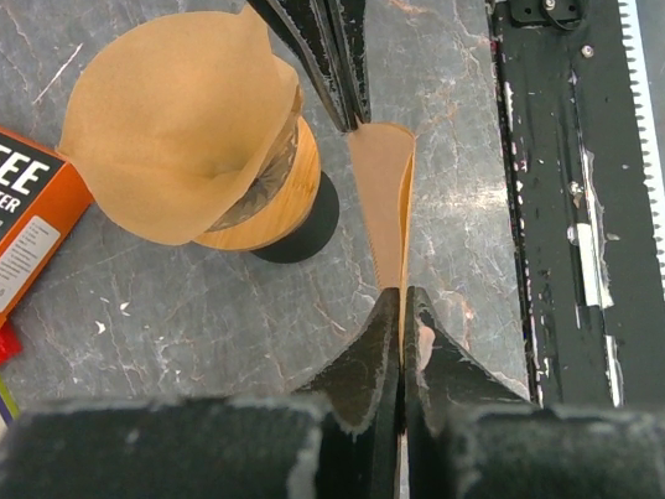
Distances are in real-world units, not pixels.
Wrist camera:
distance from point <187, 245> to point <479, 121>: 0.274 m.
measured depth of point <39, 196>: 0.434 m.
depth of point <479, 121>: 0.455 m.
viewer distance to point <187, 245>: 0.478 m.
